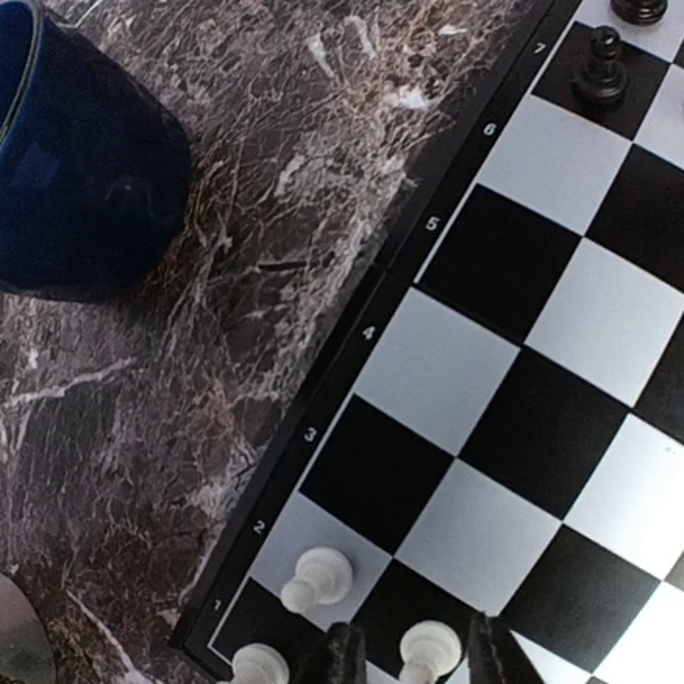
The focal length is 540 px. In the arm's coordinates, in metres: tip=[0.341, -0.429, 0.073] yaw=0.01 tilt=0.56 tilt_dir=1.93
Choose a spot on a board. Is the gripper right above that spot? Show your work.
Board: at (528, 430)
Where the gripper would land: (448, 583)
Error right in the image ≈ 0.020 m
Error up in the image ≈ 0.040 m
Image right, in the arm's axes = (cos(yaw), sin(yaw)) = (cos(0.01), sin(0.01)) = (1.000, 0.010)
Image up, in the arm's axes = (-sin(yaw), cos(yaw)) = (-0.010, 1.000)
Move = error right · image right + error up · image up = 0.020 · (1.000, 0.010) + 0.040 · (-0.010, 1.000) = (0.020, 0.040) m
New position = tip + move = (0.341, -0.429) + (0.020, 0.040) = (0.361, -0.389) m
Distance to move = √(0.020² + 0.040²) = 0.045 m
Lined up (within 0.02 m)? 0.045 ≥ 0.02, so no
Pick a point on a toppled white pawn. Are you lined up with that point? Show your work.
Toppled white pawn: at (430, 645)
Where the gripper would land: (448, 583)
Error right in the image ≈ -0.004 m
Error up in the image ≈ -0.017 m
Image right, in the arm's axes = (cos(yaw), sin(yaw)) = (cos(0.01), sin(0.01)) = (1.000, 0.010)
Image up, in the arm's axes = (-sin(yaw), cos(yaw)) = (-0.010, 1.000)
Move = error right · image right + error up · image up = -0.004 · (1.000, 0.010) + (-0.017) · (-0.010, 1.000) = (-0.004, -0.017) m
New position = tip + move = (0.341, -0.429) + (-0.004, -0.017) = (0.337, -0.446) m
Distance to move = √((-0.004)² + (-0.017)²) = 0.017 m
Lined up (within 0.02 m)? 0.017 < 0.02, so yes
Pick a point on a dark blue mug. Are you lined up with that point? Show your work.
Dark blue mug: at (55, 164)
Where the gripper would land: (448, 583)
Error right in the image ≈ -0.090 m
Error up in the image ≈ 0.106 m
Image right, in the arm's axes = (cos(yaw), sin(yaw)) = (cos(0.01), sin(0.01)) = (1.000, 0.010)
Image up, in the arm's axes = (-sin(yaw), cos(yaw)) = (-0.010, 1.000)
Move = error right · image right + error up · image up = -0.090 · (1.000, 0.010) + 0.106 · (-0.010, 1.000) = (-0.091, 0.105) m
New position = tip + move = (0.341, -0.429) + (-0.091, 0.105) = (0.250, -0.324) m
Distance to move = √((-0.091)² + 0.105²) = 0.139 m
Lined up (within 0.02 m)? 0.139 ≥ 0.02, so no
